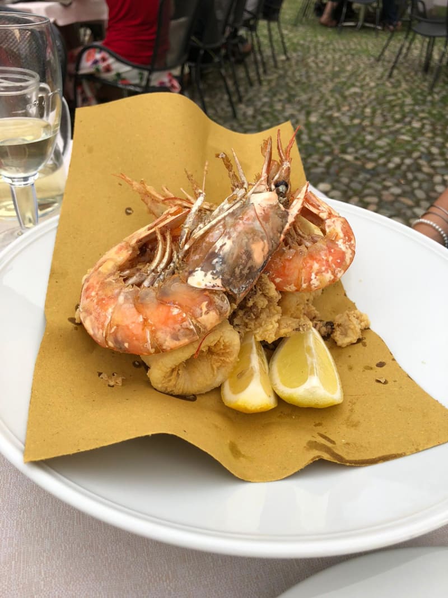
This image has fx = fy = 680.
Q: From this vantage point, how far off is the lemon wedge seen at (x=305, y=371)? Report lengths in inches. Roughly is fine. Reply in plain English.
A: Depth: 13 inches.
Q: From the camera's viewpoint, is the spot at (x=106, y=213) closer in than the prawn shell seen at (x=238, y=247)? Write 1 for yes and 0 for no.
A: 0
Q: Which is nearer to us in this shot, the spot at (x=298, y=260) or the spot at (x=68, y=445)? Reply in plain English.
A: The spot at (x=68, y=445) is closest.
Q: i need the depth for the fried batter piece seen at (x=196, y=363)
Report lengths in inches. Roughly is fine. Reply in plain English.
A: The fried batter piece seen at (x=196, y=363) sits about 14 inches away.
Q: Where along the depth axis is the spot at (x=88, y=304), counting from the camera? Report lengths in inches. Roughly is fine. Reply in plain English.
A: 13 inches or so.
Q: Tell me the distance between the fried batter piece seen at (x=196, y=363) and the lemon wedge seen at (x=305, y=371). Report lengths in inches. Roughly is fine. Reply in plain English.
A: Best guess: 2 inches.
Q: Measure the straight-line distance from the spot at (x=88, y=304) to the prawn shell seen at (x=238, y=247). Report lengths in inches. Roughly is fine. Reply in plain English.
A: ~3 inches
